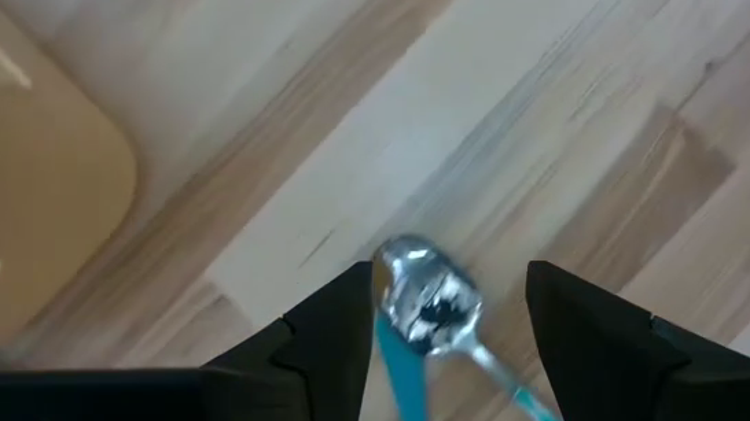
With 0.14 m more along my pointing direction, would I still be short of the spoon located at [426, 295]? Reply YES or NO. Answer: NO.
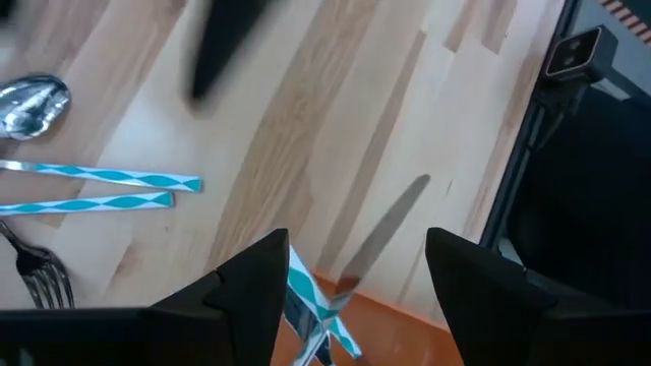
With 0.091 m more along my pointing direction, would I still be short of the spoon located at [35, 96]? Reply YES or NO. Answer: YES.
